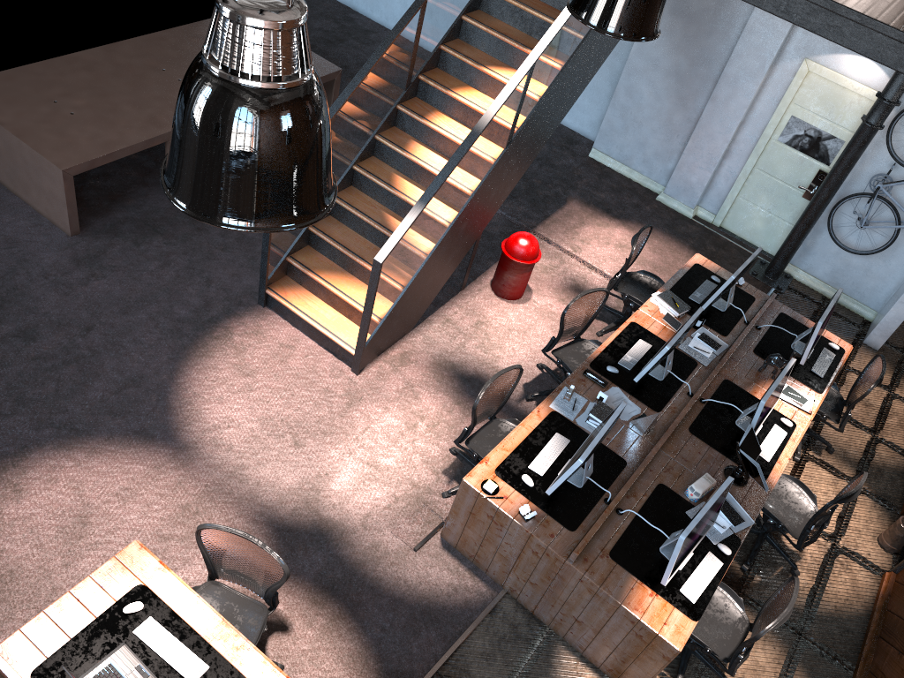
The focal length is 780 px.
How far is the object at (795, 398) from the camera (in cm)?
677.0
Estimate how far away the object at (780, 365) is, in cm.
682.9
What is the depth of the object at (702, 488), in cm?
575.1
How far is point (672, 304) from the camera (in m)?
7.284
